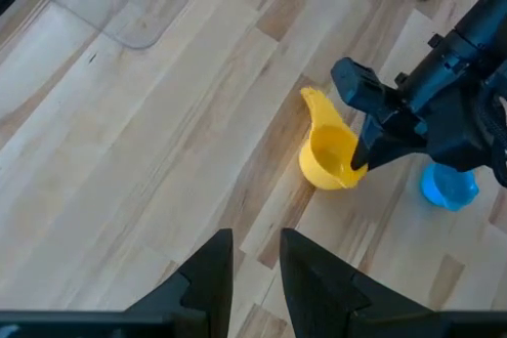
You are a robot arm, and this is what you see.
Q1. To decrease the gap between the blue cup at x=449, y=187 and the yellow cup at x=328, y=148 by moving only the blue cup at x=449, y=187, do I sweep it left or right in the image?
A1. left

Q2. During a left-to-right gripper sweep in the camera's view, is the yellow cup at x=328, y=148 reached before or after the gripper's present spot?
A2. after

